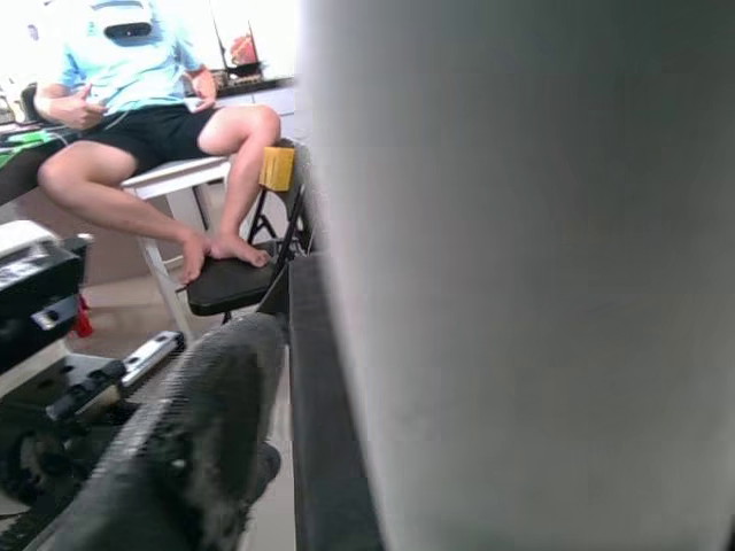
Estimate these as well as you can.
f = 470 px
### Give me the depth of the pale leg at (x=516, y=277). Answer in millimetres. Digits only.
52

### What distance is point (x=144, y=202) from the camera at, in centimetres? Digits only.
113.5

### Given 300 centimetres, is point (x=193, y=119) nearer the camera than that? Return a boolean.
true

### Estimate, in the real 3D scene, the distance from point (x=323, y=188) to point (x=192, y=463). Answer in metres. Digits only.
0.041

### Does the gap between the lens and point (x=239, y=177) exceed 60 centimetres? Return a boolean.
true

